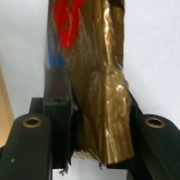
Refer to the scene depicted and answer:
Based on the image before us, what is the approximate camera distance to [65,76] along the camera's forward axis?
94 mm

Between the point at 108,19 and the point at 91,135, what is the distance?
39 millimetres

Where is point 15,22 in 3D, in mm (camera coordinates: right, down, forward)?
(-136, -124, 416)

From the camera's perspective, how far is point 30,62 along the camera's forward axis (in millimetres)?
363

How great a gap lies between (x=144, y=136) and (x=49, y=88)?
0.036 meters

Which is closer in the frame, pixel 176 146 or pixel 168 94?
pixel 176 146

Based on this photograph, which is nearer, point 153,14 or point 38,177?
point 38,177

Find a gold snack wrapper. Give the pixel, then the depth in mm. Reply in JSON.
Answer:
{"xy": [95, 53], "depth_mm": 79}

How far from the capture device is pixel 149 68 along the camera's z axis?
36.1 centimetres

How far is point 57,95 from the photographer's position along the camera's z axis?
0.270 ft

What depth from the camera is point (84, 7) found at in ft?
0.278

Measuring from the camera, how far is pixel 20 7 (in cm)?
44.0

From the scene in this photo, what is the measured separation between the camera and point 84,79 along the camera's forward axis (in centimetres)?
8.6

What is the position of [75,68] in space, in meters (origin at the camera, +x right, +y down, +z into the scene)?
(-0.006, -0.008, 0.091)

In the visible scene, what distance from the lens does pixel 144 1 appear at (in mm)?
448

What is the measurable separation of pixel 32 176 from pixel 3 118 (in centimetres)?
29.4

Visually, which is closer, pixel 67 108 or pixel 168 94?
pixel 67 108
